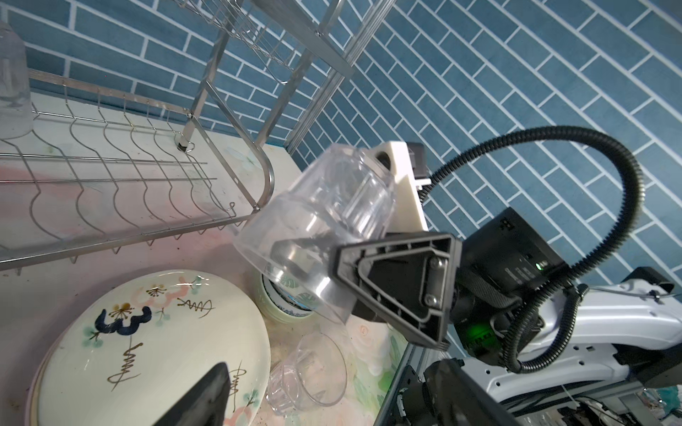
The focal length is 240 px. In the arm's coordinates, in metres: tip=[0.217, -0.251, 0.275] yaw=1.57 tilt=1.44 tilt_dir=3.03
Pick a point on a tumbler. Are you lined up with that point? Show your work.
Tumbler: at (317, 221)
Where the gripper would land if it went straight down: below the picture
Error right in the picture: about -0.019 m
Error up in the picture: about 0.066 m
Picture right, in the arm's axes = (cos(yaw), sin(yaw)) = (cos(1.57), sin(1.57)) = (0.001, 1.000)
Picture up, in the arm's axes = (-sin(yaw), cos(yaw)) = (-1.000, 0.001)
Move = error right * picture right + error up * picture up = -0.019 * (0.001, 1.000) + 0.066 * (-1.000, 0.001) = (-0.066, -0.019) m
Target = tip + move = (0.217, -0.251) + (-0.066, -0.019) = (0.151, -0.270) m
Length of the move = sqrt((-0.066)^2 + (-0.019)^2) = 0.069 m
Lined up (within 0.02 m)? 0.069 >= 0.02, so no
